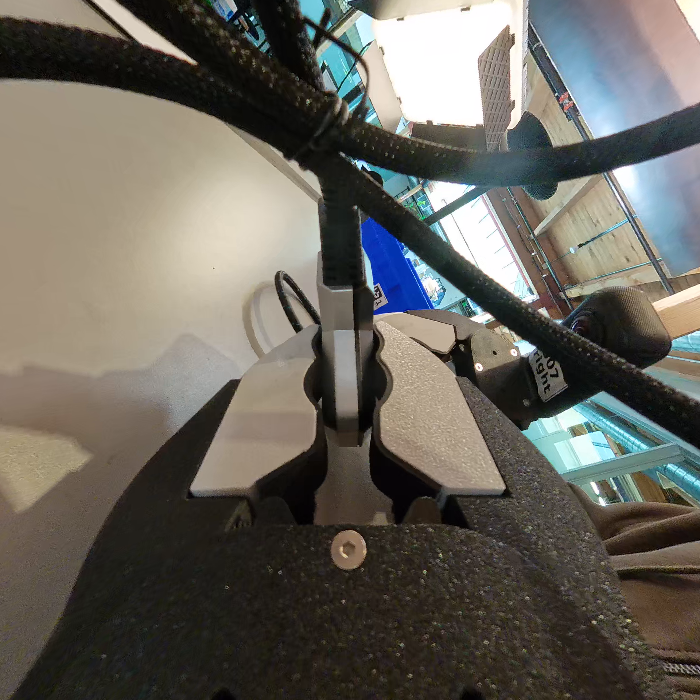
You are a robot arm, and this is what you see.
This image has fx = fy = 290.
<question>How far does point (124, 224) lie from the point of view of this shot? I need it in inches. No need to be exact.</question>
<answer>6 inches from the camera.</answer>
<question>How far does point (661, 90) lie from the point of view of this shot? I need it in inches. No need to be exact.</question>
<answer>62 inches from the camera.</answer>
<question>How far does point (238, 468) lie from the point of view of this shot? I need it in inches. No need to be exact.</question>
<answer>3 inches from the camera.</answer>
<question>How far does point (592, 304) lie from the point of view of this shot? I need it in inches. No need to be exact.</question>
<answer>6 inches from the camera.</answer>
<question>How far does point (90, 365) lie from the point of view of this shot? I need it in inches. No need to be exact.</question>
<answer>5 inches from the camera.</answer>
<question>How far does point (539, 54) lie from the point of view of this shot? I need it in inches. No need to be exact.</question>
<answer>110 inches from the camera.</answer>
